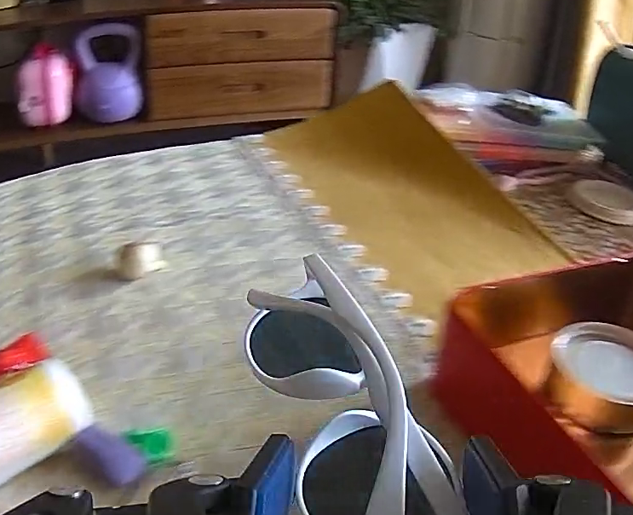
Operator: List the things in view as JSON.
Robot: ["sunglasses", "kettlebell", "wooden drawers", "potted plant", "large brown envelope or sheet", "open box", "round tin", "tablecloth", "gripper"]
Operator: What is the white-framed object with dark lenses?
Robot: It is a pair of sunglasses.
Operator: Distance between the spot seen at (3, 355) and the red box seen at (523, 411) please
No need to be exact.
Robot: About 0.3 m
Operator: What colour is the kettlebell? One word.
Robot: Purple
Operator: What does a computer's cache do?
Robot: It keeps frequently used data close at hand so it can be accessed faster.
